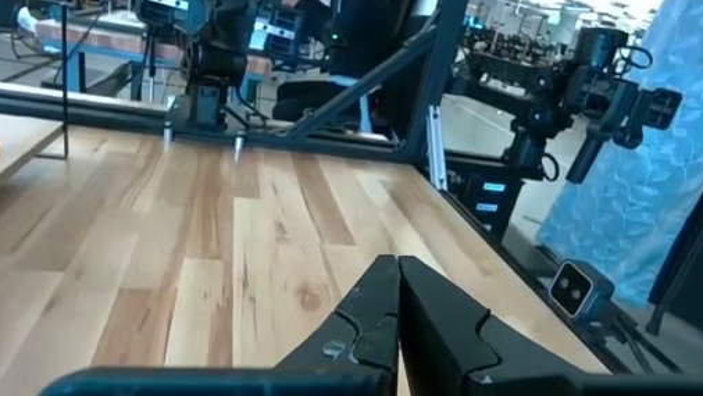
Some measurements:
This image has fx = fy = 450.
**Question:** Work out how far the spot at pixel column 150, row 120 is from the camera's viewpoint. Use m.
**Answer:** ~0.70 m

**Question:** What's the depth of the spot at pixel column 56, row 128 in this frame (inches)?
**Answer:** ~20 in

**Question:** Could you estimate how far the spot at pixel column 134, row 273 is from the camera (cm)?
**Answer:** ~38 cm

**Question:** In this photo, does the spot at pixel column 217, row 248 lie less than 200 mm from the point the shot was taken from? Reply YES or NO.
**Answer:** NO

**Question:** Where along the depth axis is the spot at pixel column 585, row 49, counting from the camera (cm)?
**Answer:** ~71 cm

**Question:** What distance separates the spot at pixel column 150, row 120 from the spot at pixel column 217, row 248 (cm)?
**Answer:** ~35 cm

